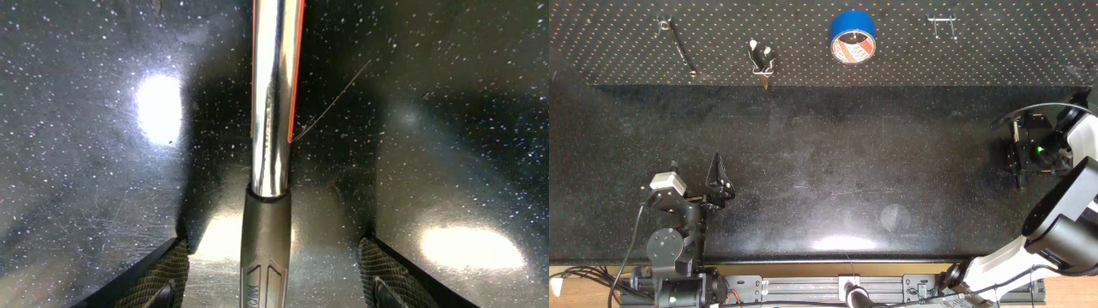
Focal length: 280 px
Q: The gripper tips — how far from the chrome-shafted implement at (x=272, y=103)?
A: 2.1 inches.
